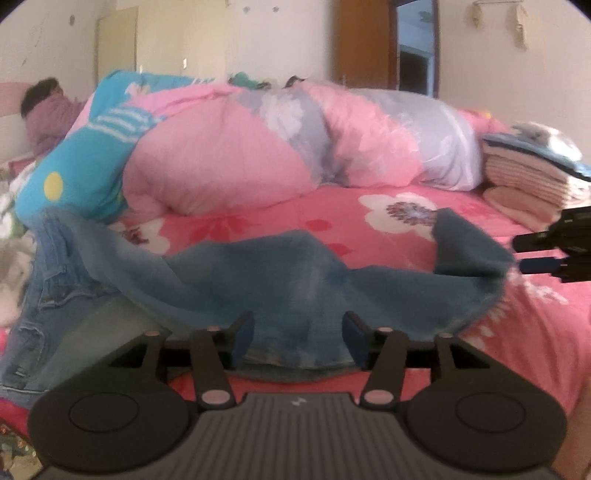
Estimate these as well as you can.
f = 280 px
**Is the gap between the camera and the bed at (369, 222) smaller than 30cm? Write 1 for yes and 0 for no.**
0

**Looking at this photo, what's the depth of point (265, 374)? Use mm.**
222mm.

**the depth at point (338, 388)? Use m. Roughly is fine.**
0.22m.

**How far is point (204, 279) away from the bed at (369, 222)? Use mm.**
359mm.

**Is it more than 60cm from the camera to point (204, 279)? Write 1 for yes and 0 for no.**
0

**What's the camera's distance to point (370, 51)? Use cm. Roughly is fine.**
203cm.

